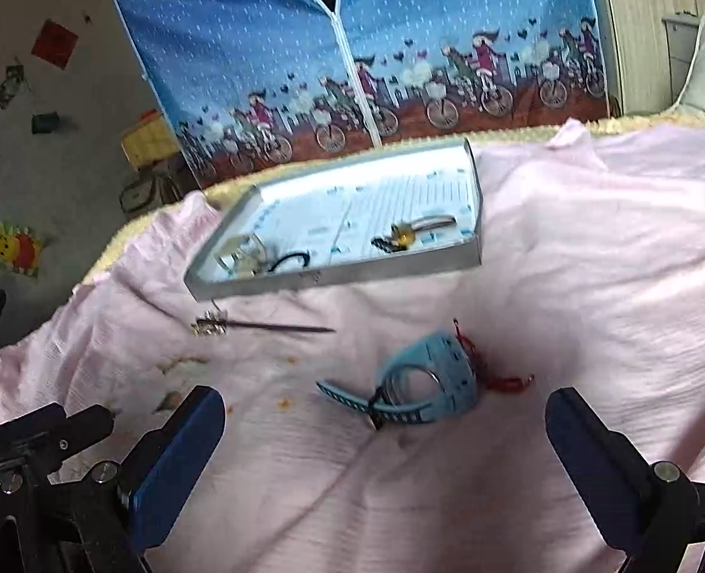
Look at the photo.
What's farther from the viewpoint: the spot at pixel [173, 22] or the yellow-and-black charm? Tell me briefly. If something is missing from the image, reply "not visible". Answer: Farther: the spot at pixel [173, 22]
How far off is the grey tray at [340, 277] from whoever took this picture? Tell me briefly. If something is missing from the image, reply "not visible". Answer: 38 cm, roughly.
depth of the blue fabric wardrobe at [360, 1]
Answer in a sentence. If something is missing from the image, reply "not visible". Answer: The camera is 88 cm from the blue fabric wardrobe at [360, 1].
